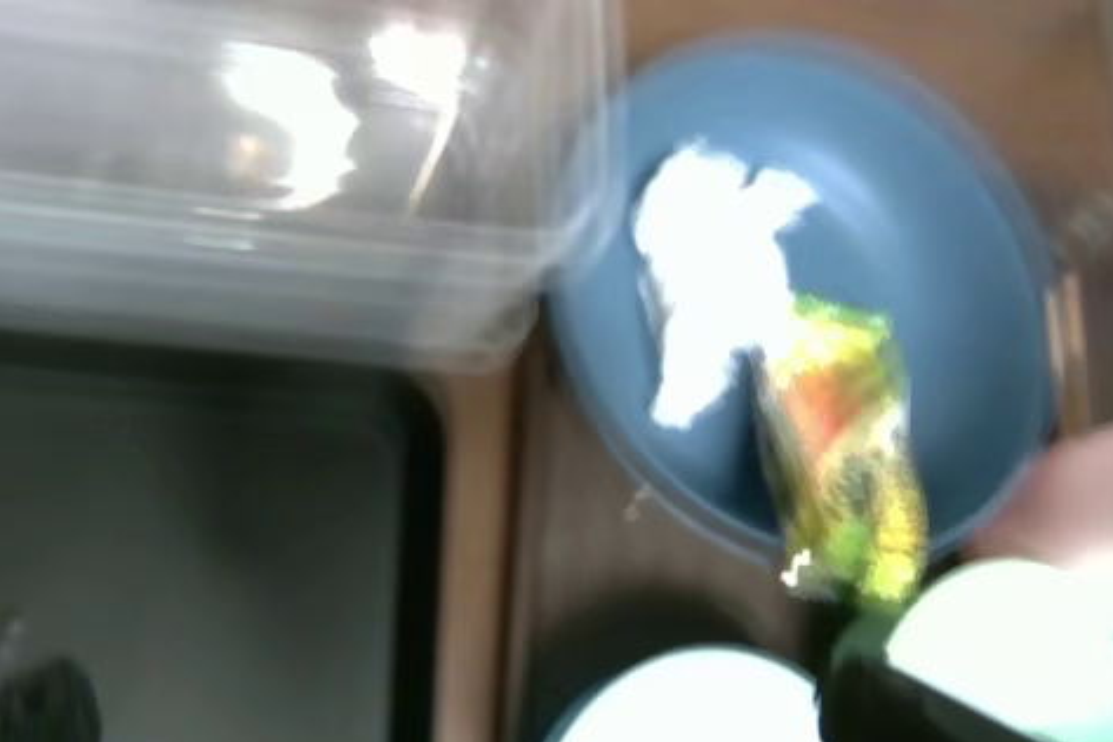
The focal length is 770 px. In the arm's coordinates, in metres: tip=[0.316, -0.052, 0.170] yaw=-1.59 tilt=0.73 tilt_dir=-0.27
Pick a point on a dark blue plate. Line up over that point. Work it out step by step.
Dark blue plate: at (914, 246)
Spot straight below the gripper: (333, 645)
Gap right in the picture ≈ 0.232 m
Gap up in the picture ≈ 0.162 m
Picture right, in the arm's axes = (cos(yaw), sin(yaw)) = (cos(-1.59), sin(-1.59)) = (-0.019, -1.000)
Picture up, in the arm's axes = (-sin(yaw), cos(yaw)) = (1.000, -0.019)
Move = gap right × picture right + gap up × picture up = 0.232 × (-0.019, -1.000) + 0.162 × (1.000, -0.019) = (0.158, -0.235) m
Target = tip + move = (0.316, -0.052) + (0.158, -0.235) = (0.474, -0.287) m
Distance to move = √(0.158² + (-0.235)²) = 0.283 m
Lined up before moving (within 0.02 m)? 0.283 ≥ 0.02, so no
